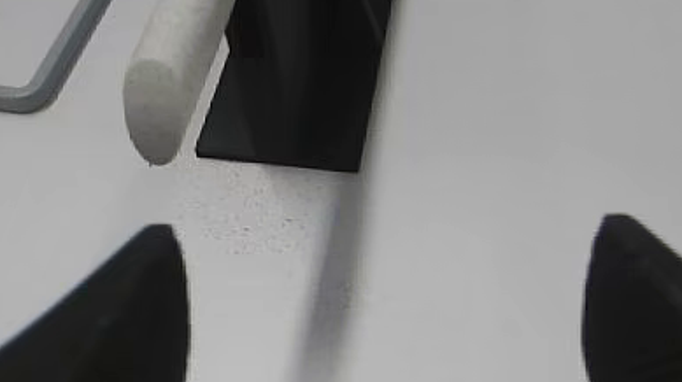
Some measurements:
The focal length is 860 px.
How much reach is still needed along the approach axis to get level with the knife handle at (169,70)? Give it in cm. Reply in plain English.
The fingertips would draw even with the knife handle at (169,70) after a forward move of 13.3 centimetres.

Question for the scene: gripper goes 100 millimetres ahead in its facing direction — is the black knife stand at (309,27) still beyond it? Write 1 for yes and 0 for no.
1

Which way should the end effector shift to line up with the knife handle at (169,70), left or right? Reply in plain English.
The knife handle at (169,70) is positioned to the gripper's left.

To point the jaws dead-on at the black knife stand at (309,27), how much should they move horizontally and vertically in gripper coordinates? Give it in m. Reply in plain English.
The in-plane displacement from the gripper axis to the black knife stand at (309,27) amounts to 0.033 metres to the left and 0.056 metres down.

